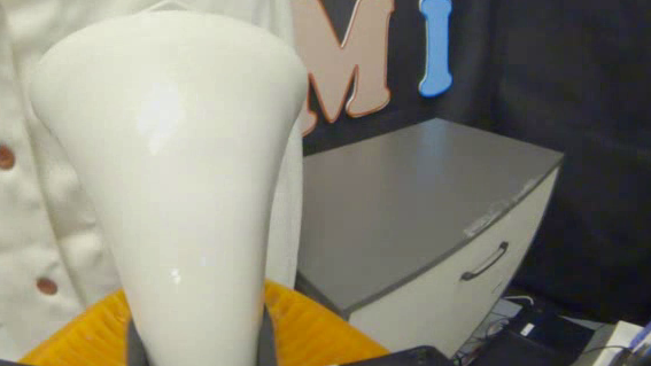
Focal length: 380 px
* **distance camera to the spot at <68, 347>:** 0.078 m
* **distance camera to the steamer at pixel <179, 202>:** 0.098 m
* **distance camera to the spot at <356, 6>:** 0.696 m
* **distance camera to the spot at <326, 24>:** 0.666 m
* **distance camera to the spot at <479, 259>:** 0.472 m
